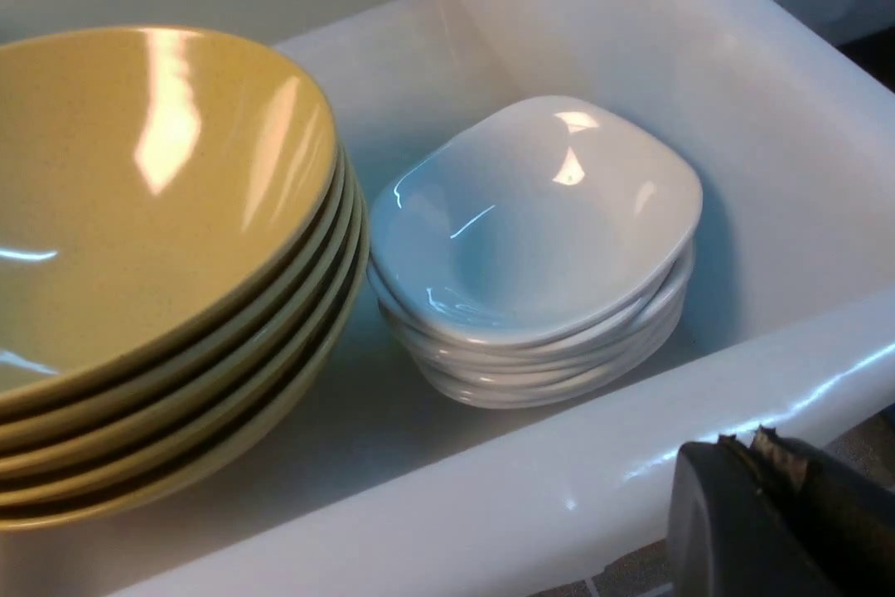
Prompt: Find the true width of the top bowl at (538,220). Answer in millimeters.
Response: 126 mm

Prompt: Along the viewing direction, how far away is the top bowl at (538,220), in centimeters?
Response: 33 cm

